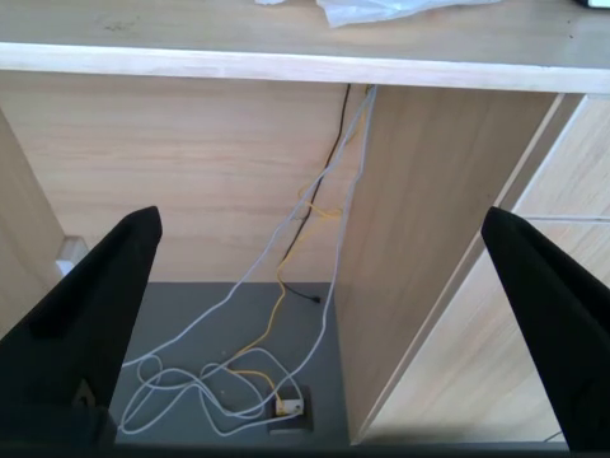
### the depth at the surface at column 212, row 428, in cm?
100.8 cm from the camera.

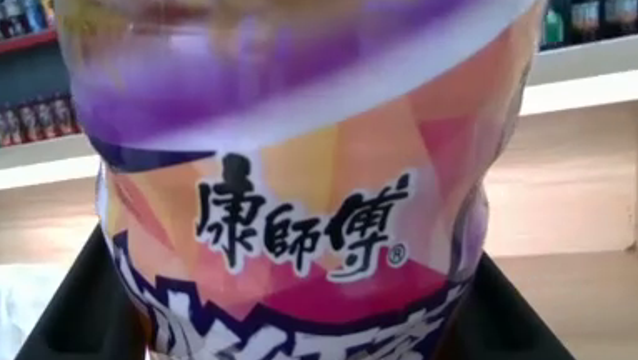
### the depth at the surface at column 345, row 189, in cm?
6.4 cm from the camera.

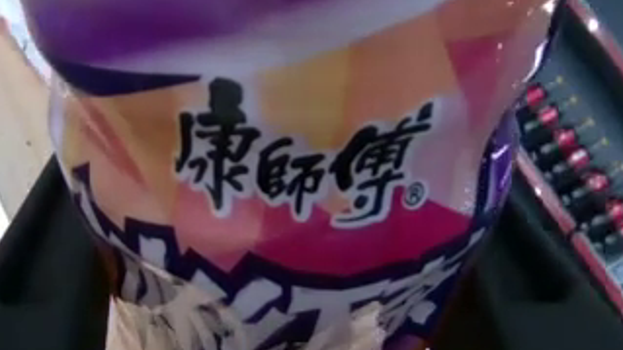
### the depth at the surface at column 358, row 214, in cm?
7.1 cm from the camera.

